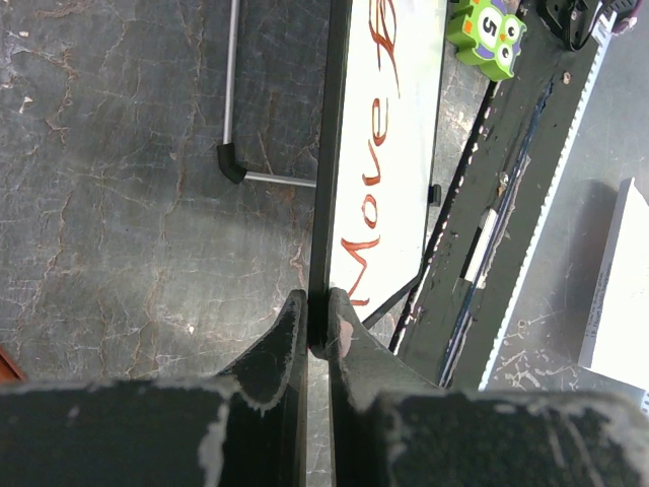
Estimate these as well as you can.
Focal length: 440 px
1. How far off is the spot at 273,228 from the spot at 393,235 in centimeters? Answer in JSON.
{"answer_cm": 9.9}
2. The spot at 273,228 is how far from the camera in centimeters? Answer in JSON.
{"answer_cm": 29.4}
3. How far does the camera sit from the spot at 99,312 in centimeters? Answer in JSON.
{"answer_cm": 24.6}
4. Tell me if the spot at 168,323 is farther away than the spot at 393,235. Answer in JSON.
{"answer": true}
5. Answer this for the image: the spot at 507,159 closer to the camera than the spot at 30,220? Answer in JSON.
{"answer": false}
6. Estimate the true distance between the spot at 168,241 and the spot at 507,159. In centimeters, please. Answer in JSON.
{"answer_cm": 30.8}
